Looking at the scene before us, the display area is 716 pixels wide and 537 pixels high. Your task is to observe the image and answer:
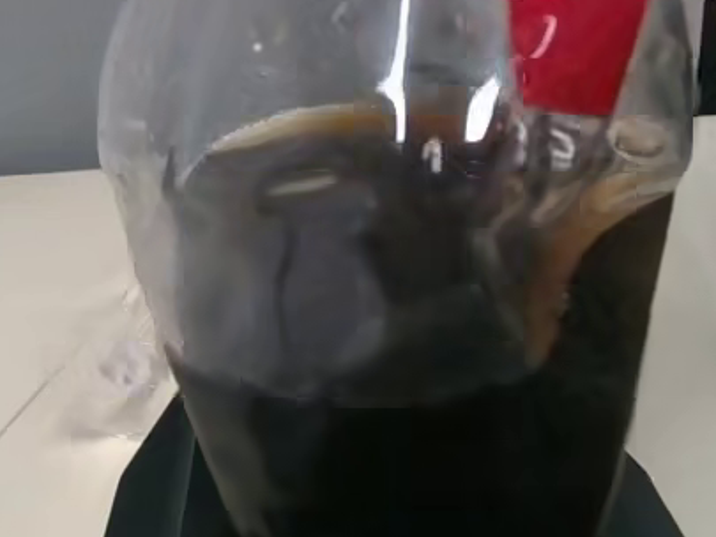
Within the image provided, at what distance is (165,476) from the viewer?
0.214 feet

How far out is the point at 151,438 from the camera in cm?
7.6

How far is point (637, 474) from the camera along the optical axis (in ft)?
0.248

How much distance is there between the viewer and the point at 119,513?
6.3 centimetres

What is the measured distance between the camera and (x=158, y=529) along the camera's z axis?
0.060 metres

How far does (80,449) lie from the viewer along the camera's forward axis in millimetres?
299
